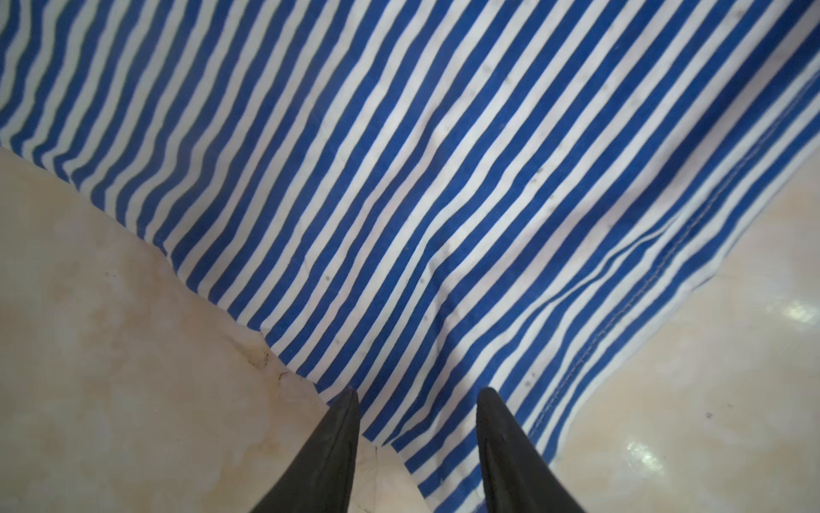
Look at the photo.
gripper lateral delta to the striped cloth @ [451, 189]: 15 mm to the right
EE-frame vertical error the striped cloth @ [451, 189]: 57 mm up
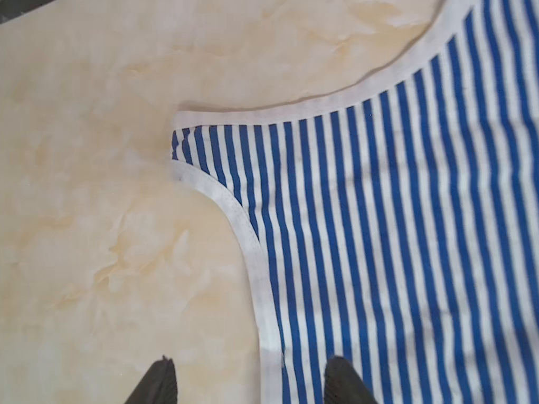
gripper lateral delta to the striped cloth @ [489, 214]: 130 mm to the right
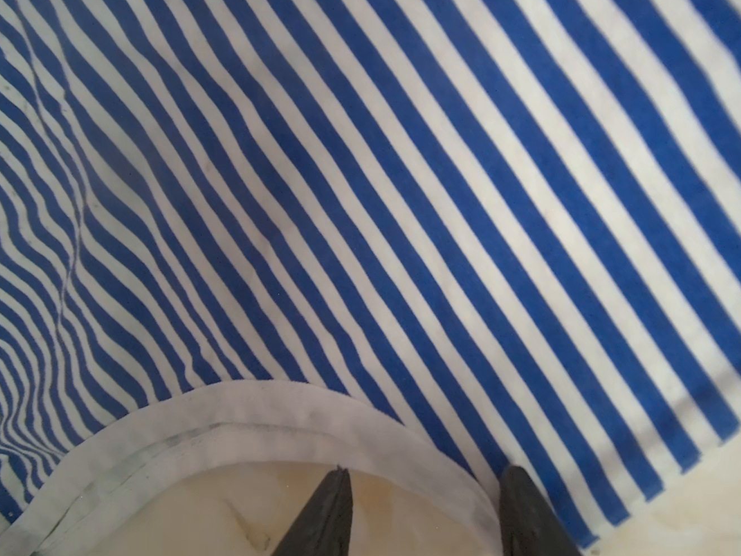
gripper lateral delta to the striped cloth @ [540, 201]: 27 mm to the right
